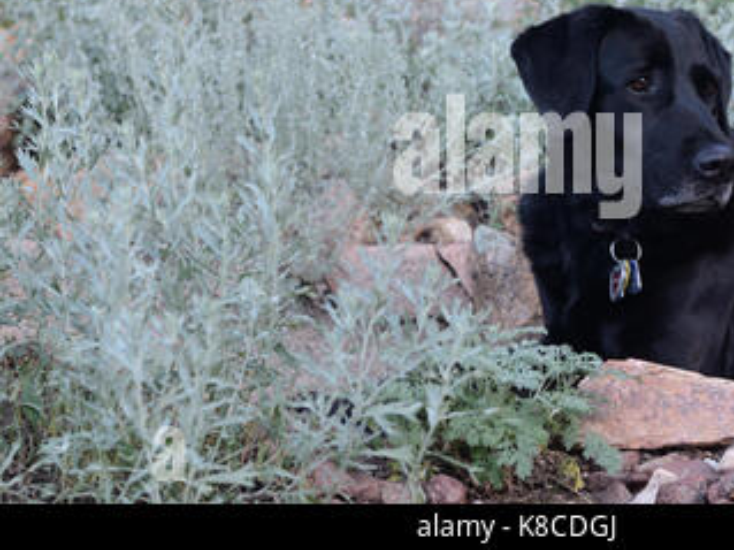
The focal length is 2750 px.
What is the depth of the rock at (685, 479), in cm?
561.9
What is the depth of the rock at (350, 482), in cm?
532.0
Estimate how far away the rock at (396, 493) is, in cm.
530.1
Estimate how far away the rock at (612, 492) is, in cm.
562.9
